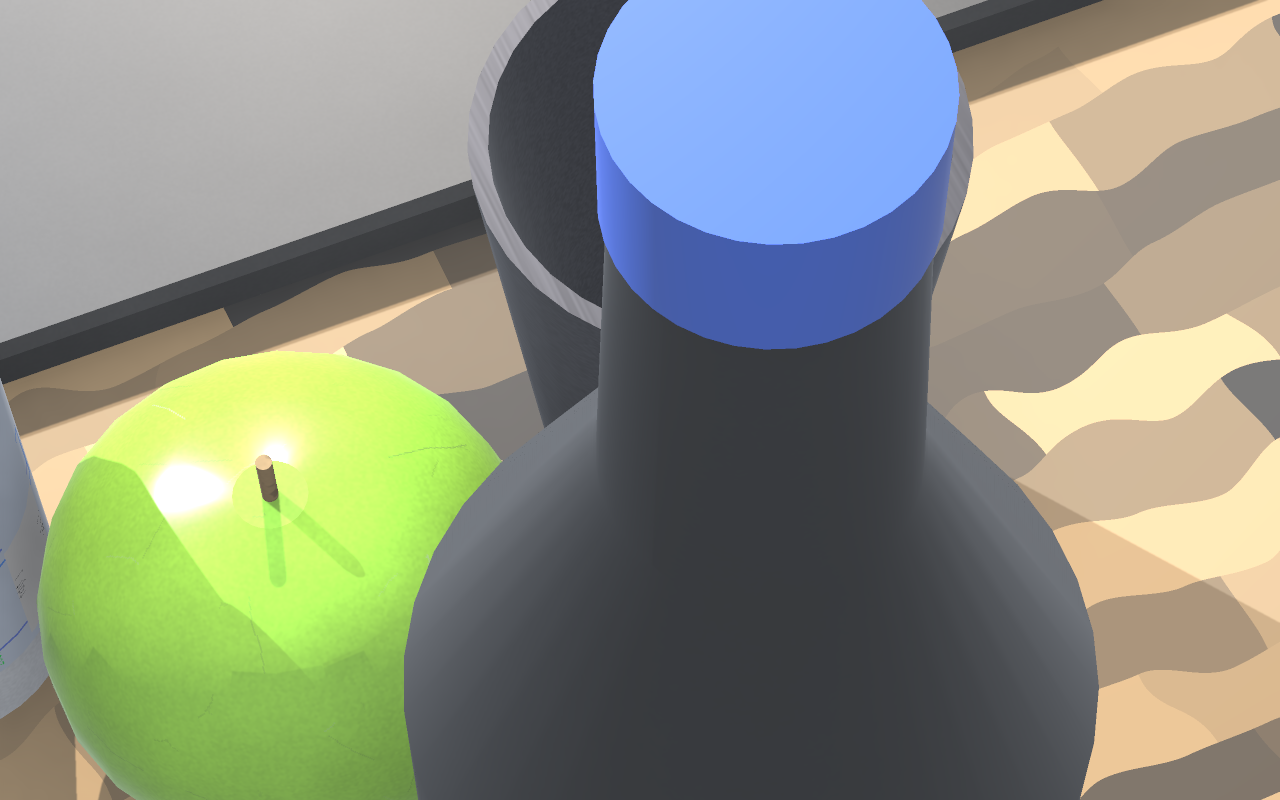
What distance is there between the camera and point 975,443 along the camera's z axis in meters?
0.63

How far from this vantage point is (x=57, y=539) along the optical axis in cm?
55.8

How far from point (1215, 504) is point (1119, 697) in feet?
0.13

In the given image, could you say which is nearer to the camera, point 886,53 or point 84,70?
point 886,53

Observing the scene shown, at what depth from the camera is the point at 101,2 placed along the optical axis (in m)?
0.66

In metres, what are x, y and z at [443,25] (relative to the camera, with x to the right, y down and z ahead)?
(-0.035, -0.067, 0.654)

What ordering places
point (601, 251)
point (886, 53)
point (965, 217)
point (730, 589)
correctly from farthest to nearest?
1. point (965, 217)
2. point (601, 251)
3. point (730, 589)
4. point (886, 53)

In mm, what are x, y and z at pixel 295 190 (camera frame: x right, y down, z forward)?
(-60, -36, 638)

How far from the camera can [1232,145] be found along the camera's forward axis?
2.148 ft

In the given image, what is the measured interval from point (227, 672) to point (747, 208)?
0.26m

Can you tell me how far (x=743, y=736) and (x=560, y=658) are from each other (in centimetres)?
2.1

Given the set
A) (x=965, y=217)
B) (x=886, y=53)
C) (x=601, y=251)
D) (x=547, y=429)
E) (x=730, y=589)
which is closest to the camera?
(x=886, y=53)

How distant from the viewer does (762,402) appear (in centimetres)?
31.8

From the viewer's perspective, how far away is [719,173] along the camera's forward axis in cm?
29.8

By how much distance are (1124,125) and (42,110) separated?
0.19m

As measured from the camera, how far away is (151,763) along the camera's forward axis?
54.8cm

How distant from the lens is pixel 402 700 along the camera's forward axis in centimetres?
54.2

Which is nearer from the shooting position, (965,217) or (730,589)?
(730,589)

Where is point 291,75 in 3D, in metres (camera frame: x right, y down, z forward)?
(-0.061, -0.057, 0.649)

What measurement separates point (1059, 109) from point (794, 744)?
31.5 cm

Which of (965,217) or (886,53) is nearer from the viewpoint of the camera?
(886,53)

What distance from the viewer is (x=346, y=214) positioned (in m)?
0.64

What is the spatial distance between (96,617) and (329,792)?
0.04 meters
